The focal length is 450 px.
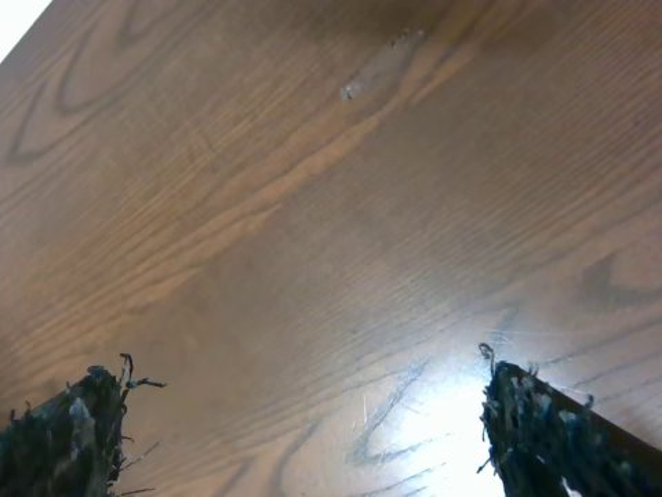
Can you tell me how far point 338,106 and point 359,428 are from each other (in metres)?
0.282

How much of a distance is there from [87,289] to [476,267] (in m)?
0.399

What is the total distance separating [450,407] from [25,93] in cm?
55.6

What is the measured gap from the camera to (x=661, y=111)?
0.330 m

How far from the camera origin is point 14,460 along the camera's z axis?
0.066 m

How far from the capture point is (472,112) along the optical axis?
1.186 ft

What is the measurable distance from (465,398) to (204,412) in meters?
0.247

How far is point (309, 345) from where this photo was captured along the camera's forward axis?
15.99 inches

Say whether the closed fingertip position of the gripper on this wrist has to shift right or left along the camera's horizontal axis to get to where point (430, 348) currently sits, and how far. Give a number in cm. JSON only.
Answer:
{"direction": "right", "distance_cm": 9.0}

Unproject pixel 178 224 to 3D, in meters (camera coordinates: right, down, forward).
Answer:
(-0.153, -0.024, 0.437)

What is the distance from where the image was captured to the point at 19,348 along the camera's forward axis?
1.651ft

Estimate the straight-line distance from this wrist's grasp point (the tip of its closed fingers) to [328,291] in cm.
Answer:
30.4

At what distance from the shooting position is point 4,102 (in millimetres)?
492

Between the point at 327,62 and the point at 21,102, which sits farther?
the point at 21,102

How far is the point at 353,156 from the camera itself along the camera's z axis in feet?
1.272

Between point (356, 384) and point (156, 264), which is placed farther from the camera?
point (156, 264)

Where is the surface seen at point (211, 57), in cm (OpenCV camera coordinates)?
(-11.5, -18.4, 41.9)

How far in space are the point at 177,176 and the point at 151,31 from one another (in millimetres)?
151

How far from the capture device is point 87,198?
0.466 m

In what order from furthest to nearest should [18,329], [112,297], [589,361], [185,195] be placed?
[18,329], [112,297], [185,195], [589,361]

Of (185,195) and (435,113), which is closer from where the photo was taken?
(435,113)

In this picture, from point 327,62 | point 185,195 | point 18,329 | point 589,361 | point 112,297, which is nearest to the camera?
point 589,361

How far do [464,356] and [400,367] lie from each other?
0.171 ft

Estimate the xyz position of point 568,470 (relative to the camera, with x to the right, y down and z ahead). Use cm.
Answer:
(3.6, 3.4, 7.1)

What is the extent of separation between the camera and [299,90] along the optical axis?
397mm

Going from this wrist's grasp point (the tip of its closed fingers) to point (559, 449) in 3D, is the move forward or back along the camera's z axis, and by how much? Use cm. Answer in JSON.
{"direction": "back", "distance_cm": 2.1}

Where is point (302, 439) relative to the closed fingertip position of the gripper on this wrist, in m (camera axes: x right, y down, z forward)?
(-0.018, 0.142, 0.318)
